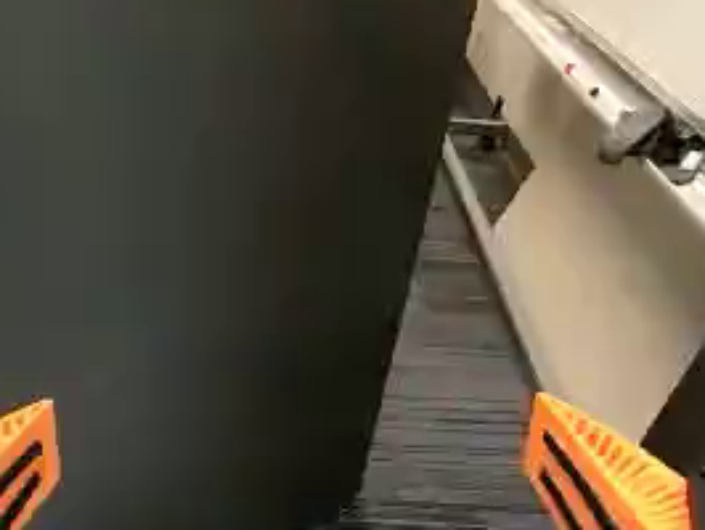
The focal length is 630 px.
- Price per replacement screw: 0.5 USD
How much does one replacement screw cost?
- One replacement screw costs 0.5 USD.
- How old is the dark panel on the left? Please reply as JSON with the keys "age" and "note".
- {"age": null, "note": "The photo can't show how old the panel is."}
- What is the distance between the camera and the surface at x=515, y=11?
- about 1.49 m
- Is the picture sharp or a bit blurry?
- A bit blurry
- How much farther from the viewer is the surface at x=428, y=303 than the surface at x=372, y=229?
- about 0.89 m
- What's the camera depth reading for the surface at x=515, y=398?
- about 1.44 m
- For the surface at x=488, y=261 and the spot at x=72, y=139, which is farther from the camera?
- the surface at x=488, y=261
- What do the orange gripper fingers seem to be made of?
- Plastic, by the look of it
